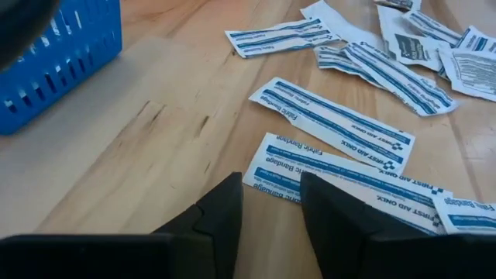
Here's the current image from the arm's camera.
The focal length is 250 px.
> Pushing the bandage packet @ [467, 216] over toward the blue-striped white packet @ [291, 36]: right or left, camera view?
left
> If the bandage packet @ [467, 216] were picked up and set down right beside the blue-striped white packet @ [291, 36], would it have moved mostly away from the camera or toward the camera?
away from the camera
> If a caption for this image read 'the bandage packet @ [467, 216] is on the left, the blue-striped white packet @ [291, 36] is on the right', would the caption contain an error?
yes
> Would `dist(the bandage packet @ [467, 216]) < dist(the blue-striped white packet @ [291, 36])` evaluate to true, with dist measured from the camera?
yes
